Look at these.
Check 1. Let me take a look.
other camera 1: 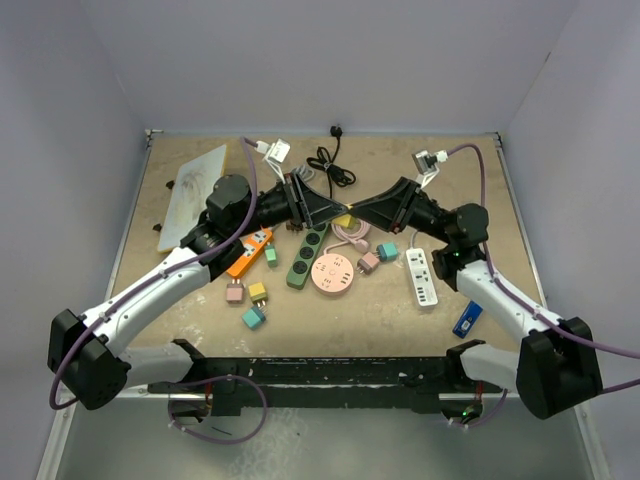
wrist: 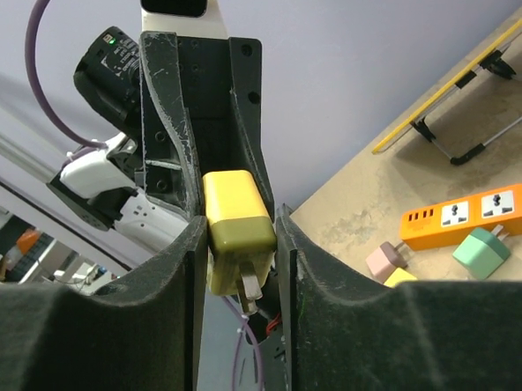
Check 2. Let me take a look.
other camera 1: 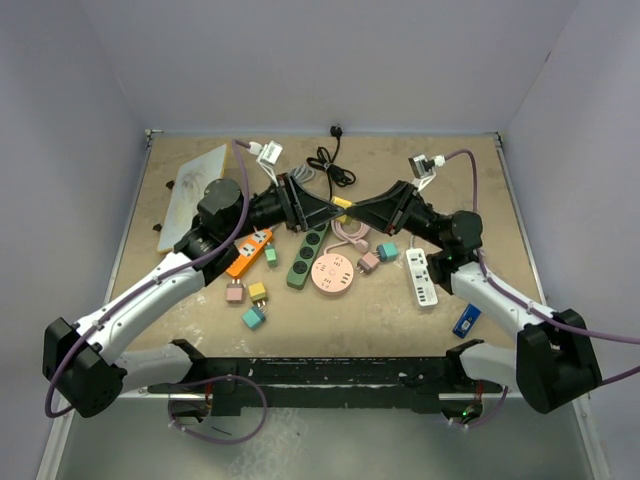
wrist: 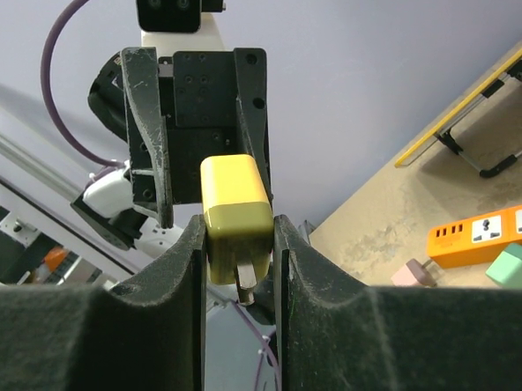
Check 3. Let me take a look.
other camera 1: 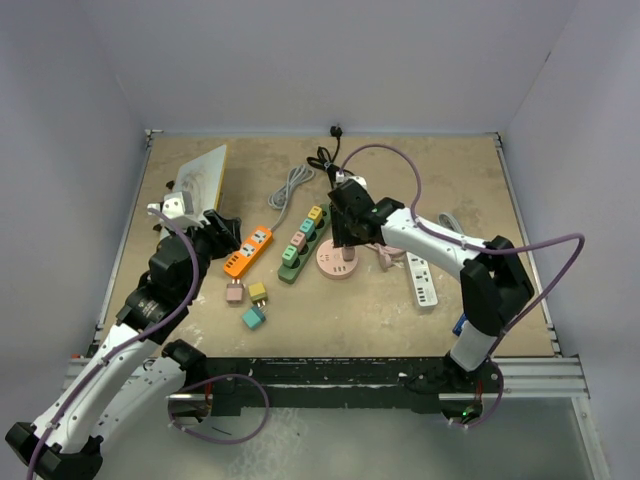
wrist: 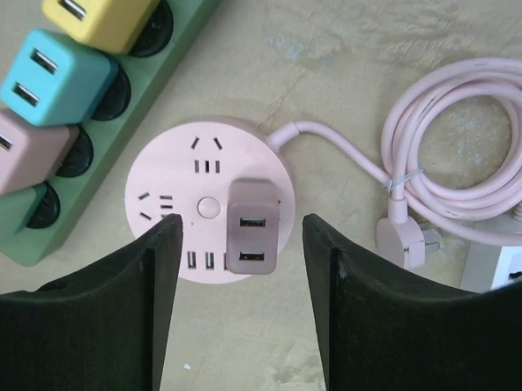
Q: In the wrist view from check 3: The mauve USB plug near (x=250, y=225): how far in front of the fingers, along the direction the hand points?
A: 11 mm
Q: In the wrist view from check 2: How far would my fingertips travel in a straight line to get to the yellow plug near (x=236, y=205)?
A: 16 mm
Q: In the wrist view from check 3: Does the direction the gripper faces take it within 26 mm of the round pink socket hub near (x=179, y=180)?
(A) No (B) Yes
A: (A)
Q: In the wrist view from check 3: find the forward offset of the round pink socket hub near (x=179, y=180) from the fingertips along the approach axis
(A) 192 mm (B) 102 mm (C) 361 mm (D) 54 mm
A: (D)
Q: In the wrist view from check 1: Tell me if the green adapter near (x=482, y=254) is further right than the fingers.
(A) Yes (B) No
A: (A)
